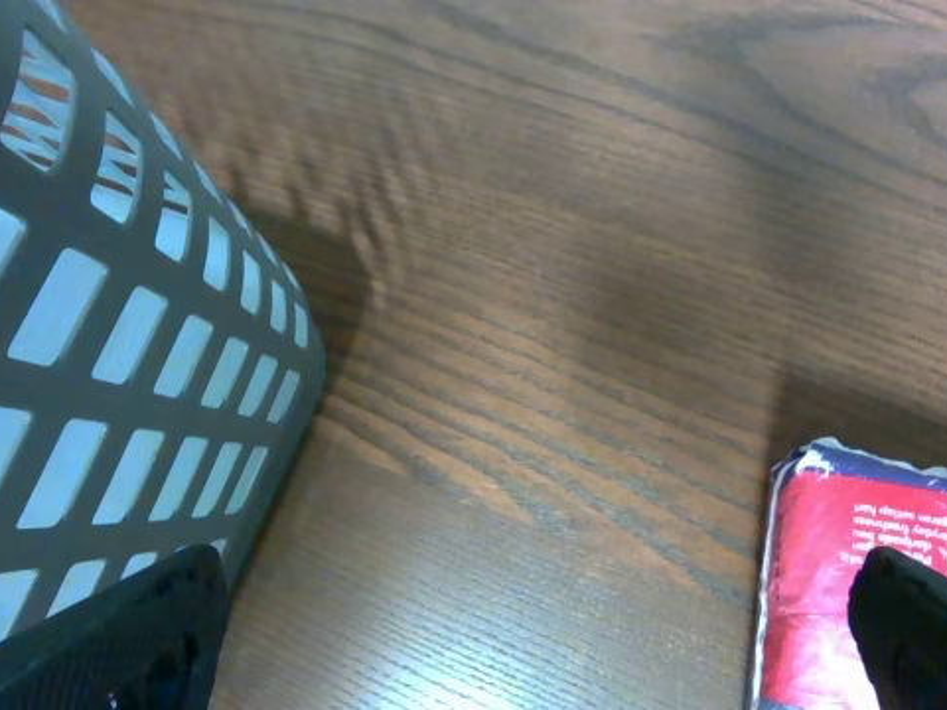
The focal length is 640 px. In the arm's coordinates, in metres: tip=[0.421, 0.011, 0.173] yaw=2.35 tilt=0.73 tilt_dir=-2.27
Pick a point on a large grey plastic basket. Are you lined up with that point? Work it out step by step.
Large grey plastic basket: pixel (113, 348)
Where the gripper would land if lowered straight down: (568, 551)
Offset right in the picture ≈ -0.103 m
Offset up in the picture ≈ 0.048 m
Picture right, in the arm's axes = (cos(yaw), sin(yaw)) = (cos(2.35), sin(2.35)) = (-0.703, 0.711)
Picture up, in the arm's axes = (-sin(yaw), cos(yaw)) = (-0.711, -0.703)
Move = offset right * picture right + offset up * picture up = -0.103 * (-0.703, 0.711) + 0.048 * (-0.711, -0.703) = (0.038, -0.107) m
Target = tip + move = (0.421, 0.011) + (0.038, -0.107) = (0.459, -0.096) m
Length of the move = sqrt(0.038^2 + (-0.107)^2) = 0.114 m
Lined up (within 0.02 m)? 0.114 >= 0.02, so no
